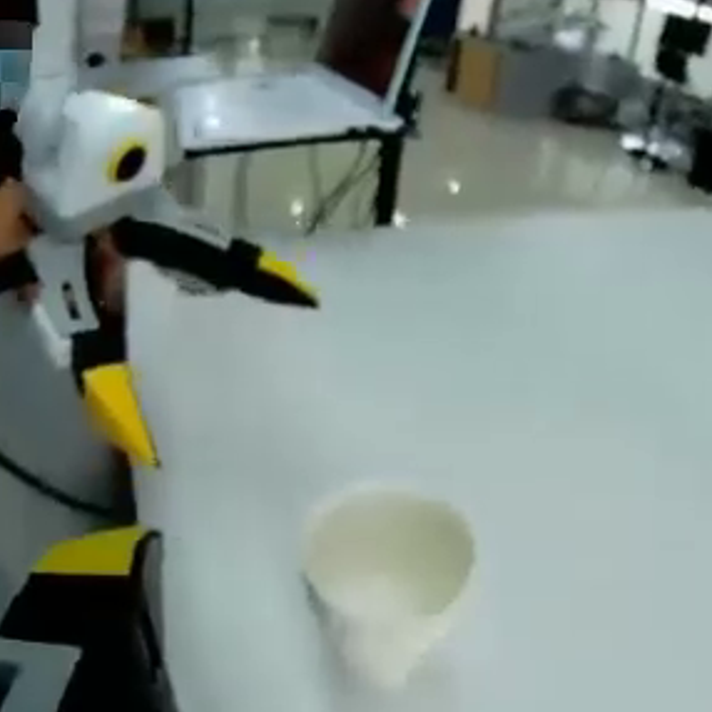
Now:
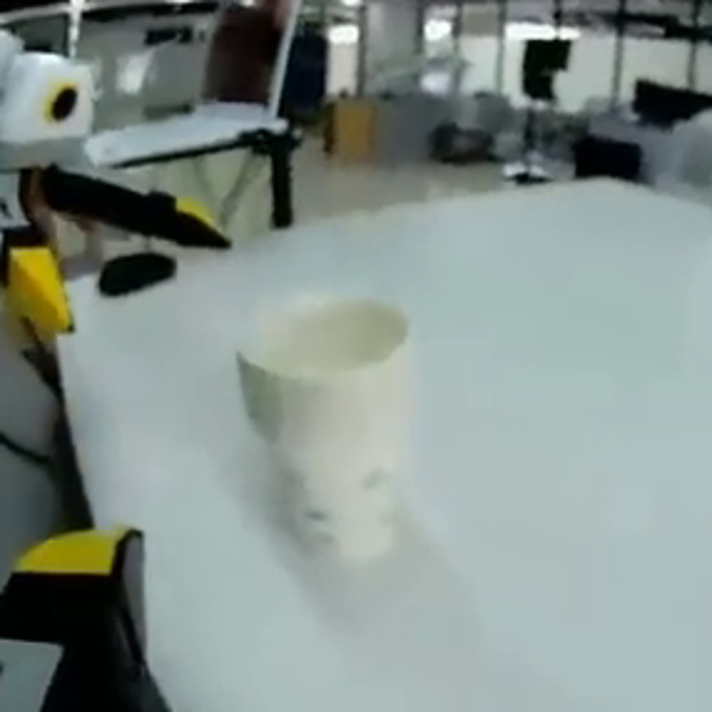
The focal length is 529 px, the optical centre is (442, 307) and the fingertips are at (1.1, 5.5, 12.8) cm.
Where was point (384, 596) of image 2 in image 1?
out of view
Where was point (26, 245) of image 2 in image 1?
[98, 363]
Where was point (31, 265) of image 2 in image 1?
[105, 389]
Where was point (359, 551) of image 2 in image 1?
[395, 678]
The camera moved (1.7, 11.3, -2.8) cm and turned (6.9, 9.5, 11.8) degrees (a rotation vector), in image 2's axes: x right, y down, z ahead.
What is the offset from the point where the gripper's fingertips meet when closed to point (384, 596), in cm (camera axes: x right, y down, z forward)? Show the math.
Match in image 1: out of view, so can't triangulate
Estimated depth ≈ 21.4 cm
Right of the camera ≈ -2.7 cm
Down from the camera ≈ 13.2 cm
Offset = (right, down, depth) - fingertips = (-2.7, 13.2, 21.4) - (1.1, 5.5, 12.8) = (-3.8, 7.7, 8.6) cm
Between the fingers? no
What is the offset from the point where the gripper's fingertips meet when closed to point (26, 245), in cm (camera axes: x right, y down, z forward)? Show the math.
Match in image 1: (98, 363)
Lens distortion: too large to triangulate
Estimated depth ≈ 18.8 cm
Right of the camera ≈ -19.4 cm
Down from the camera ≈ -2.9 cm
Offset = (right, down, depth) - fingertips = (-19.4, -2.9, 18.8) - (1.1, 5.5, 12.8) = (-20.5, -8.4, 6.0) cm
Between the fingers? no
